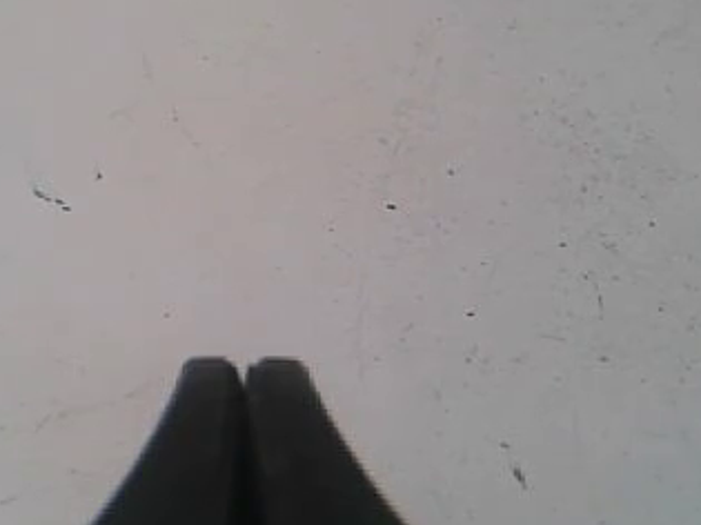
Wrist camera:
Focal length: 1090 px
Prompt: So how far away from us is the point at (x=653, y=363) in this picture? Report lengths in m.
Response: 0.290

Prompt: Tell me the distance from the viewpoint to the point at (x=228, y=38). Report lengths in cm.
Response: 36.2

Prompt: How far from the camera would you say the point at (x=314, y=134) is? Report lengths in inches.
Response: 13.1

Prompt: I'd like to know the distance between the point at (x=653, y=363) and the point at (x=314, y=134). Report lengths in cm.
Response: 11.5

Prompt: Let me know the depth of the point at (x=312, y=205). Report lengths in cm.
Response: 31.3

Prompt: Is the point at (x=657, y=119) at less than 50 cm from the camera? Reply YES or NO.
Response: YES.

